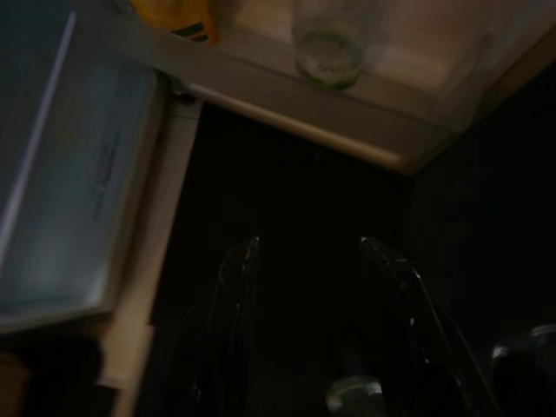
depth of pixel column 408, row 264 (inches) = 3.4
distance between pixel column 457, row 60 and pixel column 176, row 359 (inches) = 12.8
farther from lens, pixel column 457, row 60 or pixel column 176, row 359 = pixel column 457, row 60
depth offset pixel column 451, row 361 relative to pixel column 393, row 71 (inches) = -9.8
